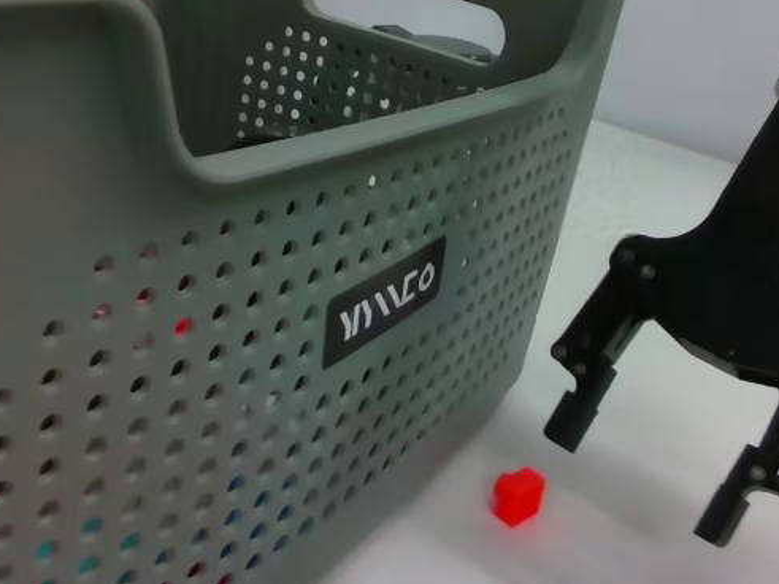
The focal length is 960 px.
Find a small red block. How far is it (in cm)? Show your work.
Pixel: (521, 489)
Edges: (519, 470), (519, 522)
Apparent span = 522 - 470 = 52 px
True span ≈ 1.8 cm
Depth = focal length × true span / apparent span = 960 × 1.8 / 52 = 33.2 cm
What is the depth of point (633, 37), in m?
0.887
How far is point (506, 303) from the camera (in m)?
0.367
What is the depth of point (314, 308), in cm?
24.0
